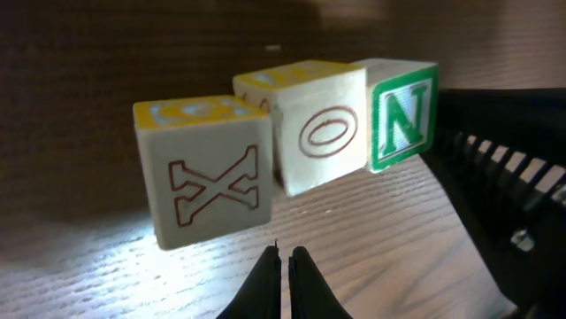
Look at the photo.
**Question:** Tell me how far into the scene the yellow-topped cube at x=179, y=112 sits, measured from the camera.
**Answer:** 6.9 cm

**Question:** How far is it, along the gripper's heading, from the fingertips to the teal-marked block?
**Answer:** 1.6 cm

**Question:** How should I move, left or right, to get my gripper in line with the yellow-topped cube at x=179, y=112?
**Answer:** Left

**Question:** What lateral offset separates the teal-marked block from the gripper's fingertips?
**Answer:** 3.6 cm right

